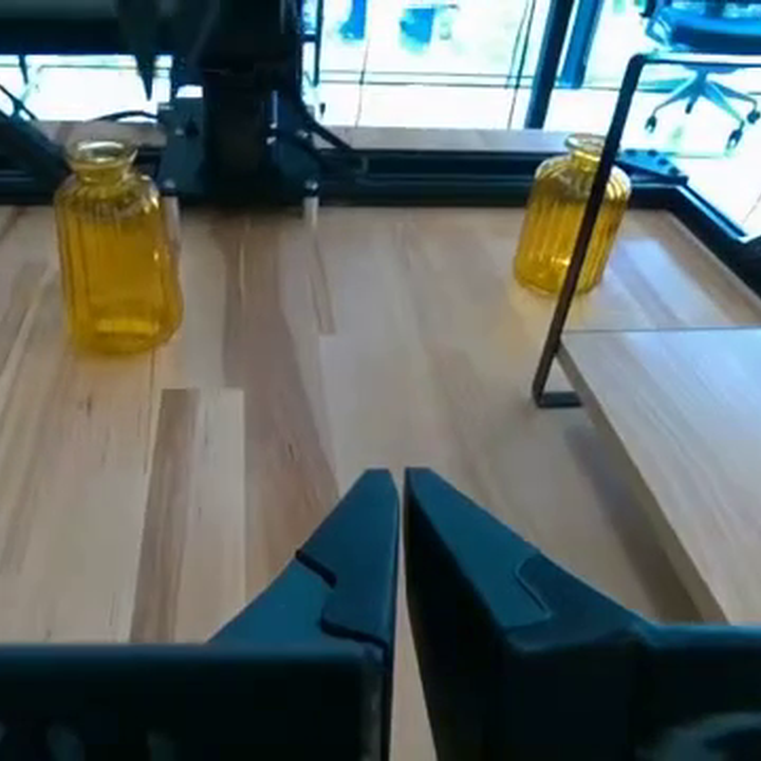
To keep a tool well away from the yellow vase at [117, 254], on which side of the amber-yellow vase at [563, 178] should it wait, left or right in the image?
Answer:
right
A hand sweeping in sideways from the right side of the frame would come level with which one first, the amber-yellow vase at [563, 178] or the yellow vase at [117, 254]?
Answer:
the amber-yellow vase
